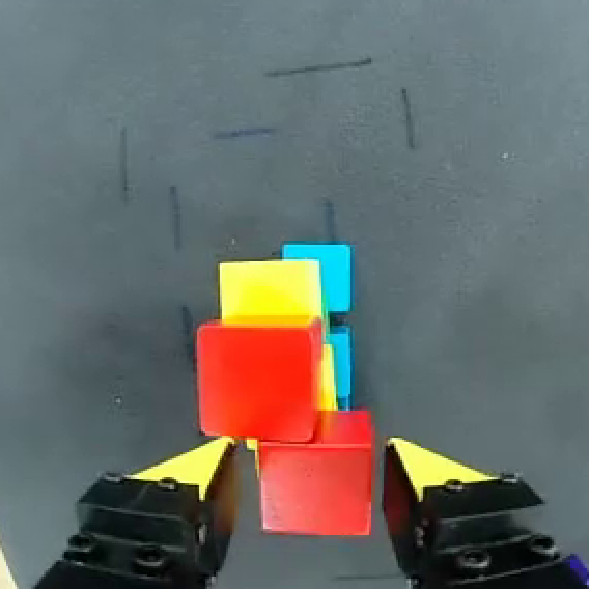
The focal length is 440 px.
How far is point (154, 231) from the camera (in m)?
0.23
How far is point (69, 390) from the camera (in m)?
0.24
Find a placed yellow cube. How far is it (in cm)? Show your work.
Position in the image: (272, 289)
Edge pixels: (220, 292), (320, 292)
Size in the image = 320 - 220 = 100 px
Real size ≈ 3.2 cm
Distance = focal length · real size / size in the image = 440 · 3.2 / 100 = 14.1 cm
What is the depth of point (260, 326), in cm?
10.8
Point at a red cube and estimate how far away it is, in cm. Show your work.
Position in the image: (258, 372)
Edge pixels: (198, 381), (318, 381)
Size in the image = 318 - 198 = 120 px
Real size ≈ 3.1 cm
Distance = focal length · real size / size in the image = 440 · 3.1 / 120 = 11.4 cm
